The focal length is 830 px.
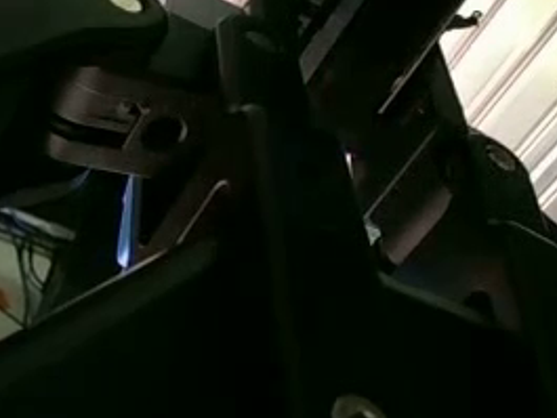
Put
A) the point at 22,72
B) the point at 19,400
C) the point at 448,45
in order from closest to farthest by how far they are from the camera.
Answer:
1. the point at 19,400
2. the point at 22,72
3. the point at 448,45

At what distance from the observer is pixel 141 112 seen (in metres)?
0.106

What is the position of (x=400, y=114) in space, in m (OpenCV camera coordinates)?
(0.021, -0.016, 0.140)

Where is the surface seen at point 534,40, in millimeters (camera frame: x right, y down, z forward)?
(158, -104, 506)

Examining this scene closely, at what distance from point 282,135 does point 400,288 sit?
0.070 feet

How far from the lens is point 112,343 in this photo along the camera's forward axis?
0.073 metres

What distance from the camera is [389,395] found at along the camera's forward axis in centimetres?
7.3

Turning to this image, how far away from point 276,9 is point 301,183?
0.142 feet

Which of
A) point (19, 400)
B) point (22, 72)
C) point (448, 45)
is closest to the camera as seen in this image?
point (19, 400)

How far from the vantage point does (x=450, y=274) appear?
114 millimetres

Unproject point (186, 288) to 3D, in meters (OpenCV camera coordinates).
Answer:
(-0.009, 0.007, 0.081)

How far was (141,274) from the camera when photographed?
8.1cm

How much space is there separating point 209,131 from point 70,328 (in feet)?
0.148

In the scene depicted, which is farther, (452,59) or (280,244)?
(452,59)

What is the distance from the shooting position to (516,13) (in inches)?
19.48

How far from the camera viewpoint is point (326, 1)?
0.446 ft

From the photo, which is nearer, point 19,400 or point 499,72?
point 19,400

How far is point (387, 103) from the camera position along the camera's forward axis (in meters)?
0.142

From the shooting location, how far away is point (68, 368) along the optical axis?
0.226ft

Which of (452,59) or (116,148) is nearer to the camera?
(116,148)

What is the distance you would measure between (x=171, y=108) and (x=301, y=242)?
33mm
